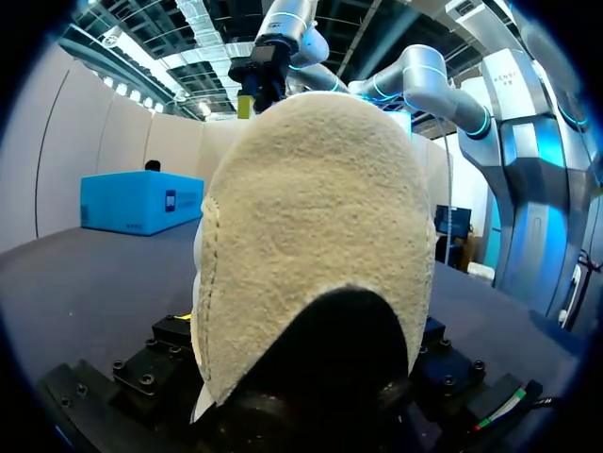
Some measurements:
Question: Does the spot at x=399, y=85 or the spot at x=453, y=149 sit farther from the camera? Use a full sentence.
Answer: In this photo, of the spot at x=399, y=85 and the spot at x=453, y=149, the more distant one is the spot at x=453, y=149.

Question: How much depth separates the spot at x=415, y=137 from the spot at x=201, y=77? Use a full sentence.
Answer: The spot at x=201, y=77 is farther from the camera than the spot at x=415, y=137 by 4.1 ft.

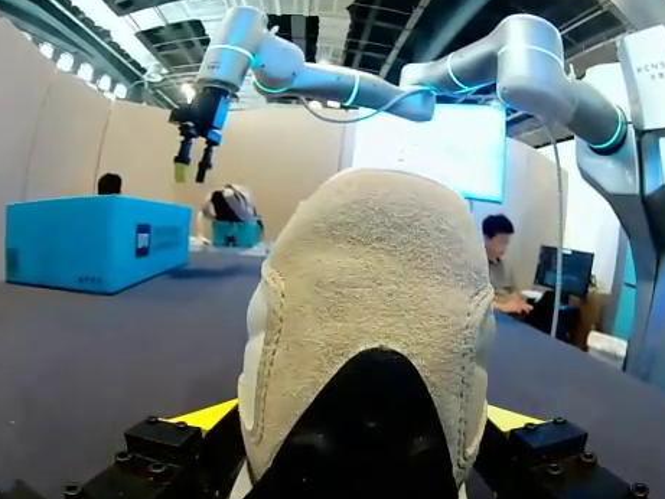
Question: Does the spot at x=445, y=114 or the spot at x=593, y=439 sit farther from the camera? Use a full sentence.
Answer: In this photo, of the spot at x=445, y=114 and the spot at x=593, y=439, the more distant one is the spot at x=445, y=114.

Question: How much depth separates the spot at x=271, y=316 from the spot at x=615, y=305? Use a full sentence.
Answer: The spot at x=615, y=305 is farther from the camera than the spot at x=271, y=316 by 5.5 ft.

